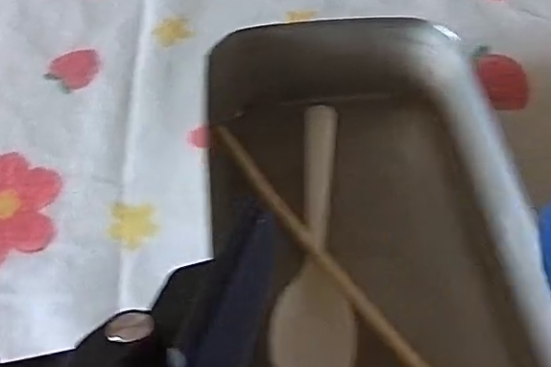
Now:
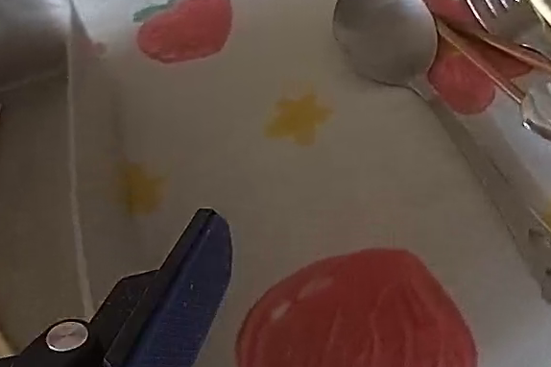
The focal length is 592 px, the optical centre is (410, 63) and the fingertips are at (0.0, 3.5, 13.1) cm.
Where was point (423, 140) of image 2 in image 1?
out of view
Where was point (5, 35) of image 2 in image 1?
[358, 55]
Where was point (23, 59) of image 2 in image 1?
[365, 79]
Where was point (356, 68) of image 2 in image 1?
out of view
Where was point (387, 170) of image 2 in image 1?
out of view
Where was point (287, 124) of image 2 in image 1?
out of view
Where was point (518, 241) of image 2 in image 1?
out of view
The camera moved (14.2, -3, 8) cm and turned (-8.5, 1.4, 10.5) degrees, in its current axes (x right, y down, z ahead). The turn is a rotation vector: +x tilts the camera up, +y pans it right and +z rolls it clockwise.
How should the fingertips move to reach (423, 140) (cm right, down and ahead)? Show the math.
Same point in image 1: out of view, so can't triangulate
Estimated depth ≈ 23.0 cm
Right of the camera = (x − centre x) × depth / focal length = (423 − 410) × 23.0 / 592 = 0.5 cm
Down from the camera = (y − centre y) × depth / focal length = (140 − 63) × 23.0 / 592 = 3.0 cm
From the fingertips = (right, down, depth) − fingertips = (0.5, 3.0, 23.0) − (0.0, 3.5, 13.1) = (0.5, -0.5, 9.9) cm
Between the fingers? no
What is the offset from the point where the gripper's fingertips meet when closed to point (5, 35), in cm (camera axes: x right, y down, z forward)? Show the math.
Same point in image 1: (358, 55)
Lens distortion: too large to triangulate
Estimated depth ≈ 21.4 cm
Right of the camera ≈ -17.7 cm
Down from the camera ≈ -1.2 cm
From the fingertips = (right, down, depth) − fingertips = (-17.7, -1.2, 21.4) − (0.0, 3.5, 13.1) = (-17.7, -4.7, 8.3) cm
Between the fingers? no
